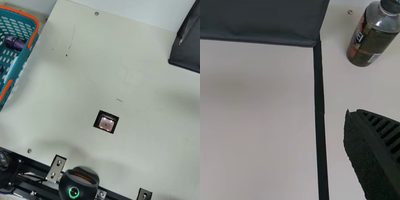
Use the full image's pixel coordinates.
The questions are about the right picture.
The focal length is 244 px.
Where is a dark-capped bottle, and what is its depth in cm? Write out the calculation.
Position in the image: (376, 31)
Edge pixels: (360, 19), (395, 36)
Span in the image = sqrt((395 - 360)^2 + (36 - 19)^2) = 39 px
Real span ≈ 7.0 cm
Depth = focal length * real span / span in the image = 244 * 7.0 / 39 = 43.8 cm
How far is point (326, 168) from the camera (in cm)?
42.9
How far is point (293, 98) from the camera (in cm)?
48.4
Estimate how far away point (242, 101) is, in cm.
47.4
